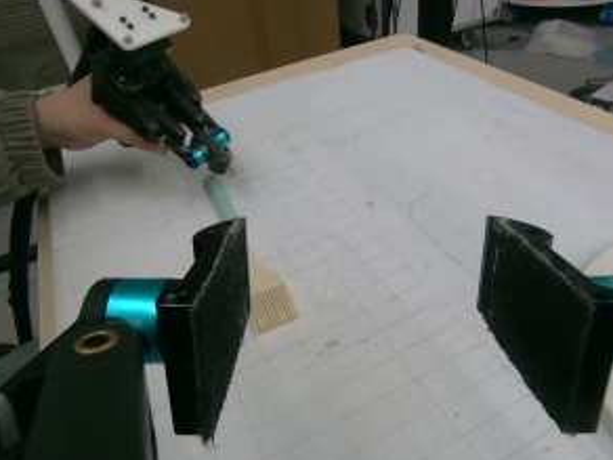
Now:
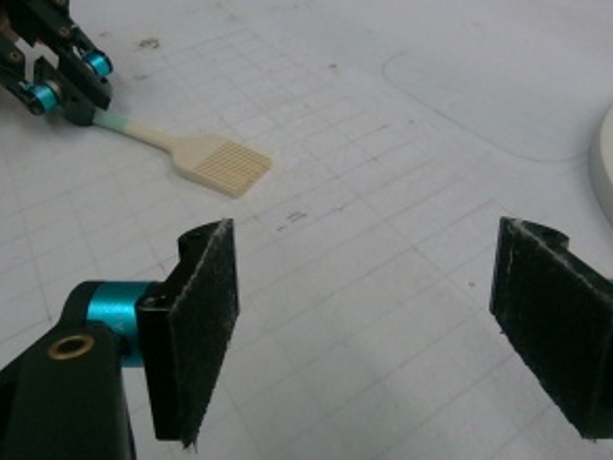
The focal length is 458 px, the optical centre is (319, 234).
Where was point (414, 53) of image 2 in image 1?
[437, 195]
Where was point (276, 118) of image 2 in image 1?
[321, 252]
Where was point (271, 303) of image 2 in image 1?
[308, 416]
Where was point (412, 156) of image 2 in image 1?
[425, 296]
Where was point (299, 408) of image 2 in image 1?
out of view
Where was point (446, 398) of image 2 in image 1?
out of view
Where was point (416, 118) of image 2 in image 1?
[432, 260]
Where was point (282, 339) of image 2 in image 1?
[314, 446]
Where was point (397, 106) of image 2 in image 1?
[418, 247]
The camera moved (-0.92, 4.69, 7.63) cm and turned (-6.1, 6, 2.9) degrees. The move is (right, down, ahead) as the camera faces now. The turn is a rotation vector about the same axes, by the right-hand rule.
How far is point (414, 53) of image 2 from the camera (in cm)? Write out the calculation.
Match in image 1: (437, 195)
Lens distortion: small
Without the rotation = (437, 195) rotated by (6.1, -6, -2.9) degrees = (385, 142)
Disparity in y = 142 − 53 = 89 px
Pixels from centre = 142 − 234 = -92 px
Depth = (focal length × move down − pixels from centre × move ahead) ÷ disparity = (458 × 4.69 − (-92) × 7.63) ÷ 89 = (2148.02 − (-701.96)) ÷ 89 = 2849.98 ÷ 89 = 32.0 cm
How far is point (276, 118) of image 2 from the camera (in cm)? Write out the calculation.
Match in image 1: (321, 252)
Lens distortion: small
Without the rotation = (321, 252) rotated by (6.1, -6, -2.9) degrees = (273, 204)
Disparity in y = 204 − 118 = 86 px
Pixels from centre = 204 − 234 = -30 px
Depth = (focal length × move down − pixels from centre × move ahead) ÷ disparity = (458 × 4.69 − (-30) × 7.63) ÷ 86 = (2148.02 − (-228.9)) ÷ 86 = 2376.92 ÷ 86 = 27.6 cm
